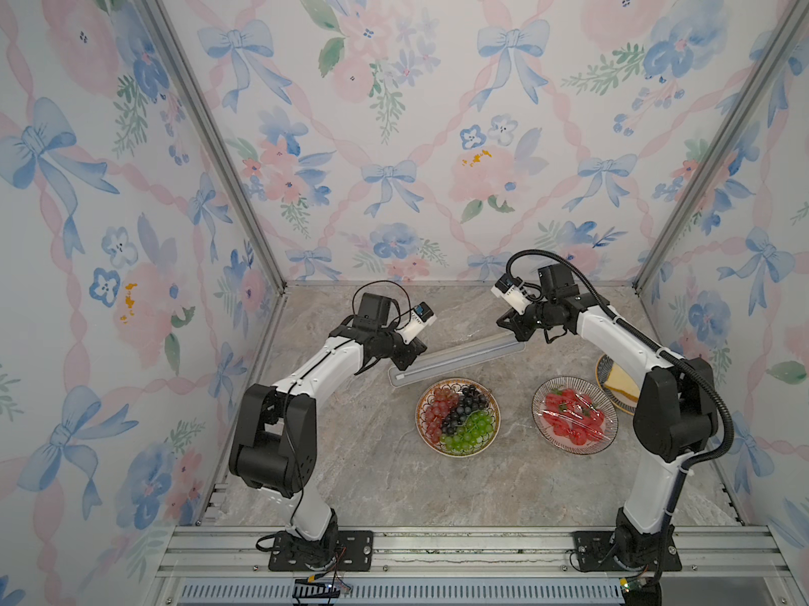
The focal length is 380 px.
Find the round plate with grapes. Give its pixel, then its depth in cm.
(455, 413), 90.1 cm
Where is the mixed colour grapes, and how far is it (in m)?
(453, 413), 0.902 m
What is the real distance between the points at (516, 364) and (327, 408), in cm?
51.5
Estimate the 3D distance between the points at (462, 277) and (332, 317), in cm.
43.9
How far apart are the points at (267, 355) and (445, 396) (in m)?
0.531
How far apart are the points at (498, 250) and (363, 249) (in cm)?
42.1
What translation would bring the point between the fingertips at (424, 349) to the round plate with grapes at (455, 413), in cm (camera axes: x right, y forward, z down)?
7.3, -1.4, 15.2
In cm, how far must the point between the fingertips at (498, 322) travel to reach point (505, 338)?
6.0
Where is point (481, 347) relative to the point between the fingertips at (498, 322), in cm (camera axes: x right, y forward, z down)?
-3.8, 3.0, 6.3
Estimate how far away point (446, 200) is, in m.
1.044
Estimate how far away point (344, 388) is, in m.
0.997
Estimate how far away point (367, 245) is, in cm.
116.0
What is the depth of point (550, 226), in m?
1.113
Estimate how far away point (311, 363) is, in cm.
57.4
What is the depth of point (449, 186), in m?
1.011
